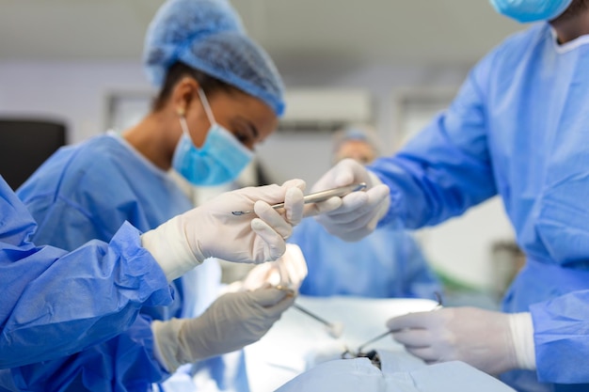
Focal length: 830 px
How broad is the surgical instrument seen at (318,196)?

0.4 in.

How long is the surgical instrument seen at (318,196)?

6.2 in.

What's the distance from my viewpoint to the white latex glove seen at (228,228)?

35.1 in.

